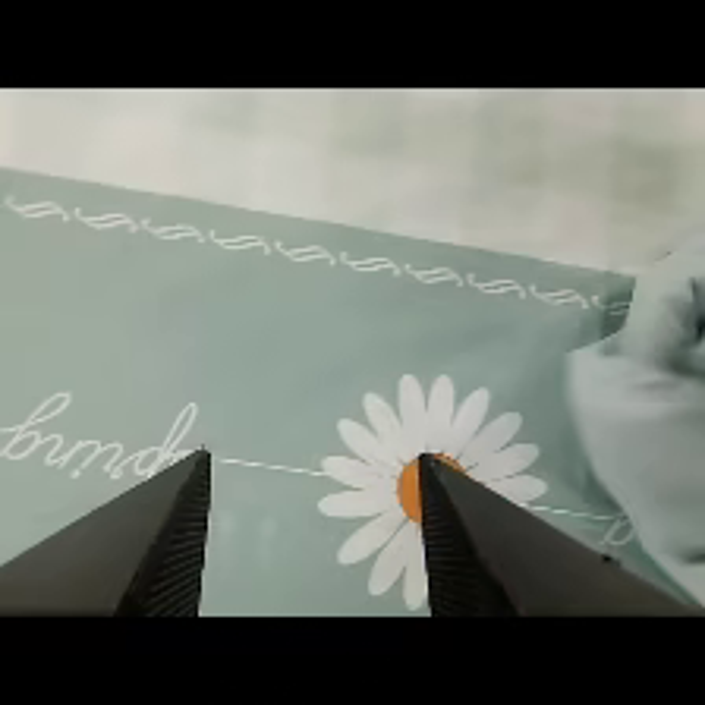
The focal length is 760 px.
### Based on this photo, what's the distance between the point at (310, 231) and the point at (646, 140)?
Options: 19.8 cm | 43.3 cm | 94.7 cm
19.8 cm

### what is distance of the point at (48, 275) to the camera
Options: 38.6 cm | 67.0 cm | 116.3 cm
38.6 cm

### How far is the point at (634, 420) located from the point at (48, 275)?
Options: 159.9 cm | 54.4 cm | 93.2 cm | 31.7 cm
31.7 cm

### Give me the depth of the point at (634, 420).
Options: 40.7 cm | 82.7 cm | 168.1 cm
40.7 cm

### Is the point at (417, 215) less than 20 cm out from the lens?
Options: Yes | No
No

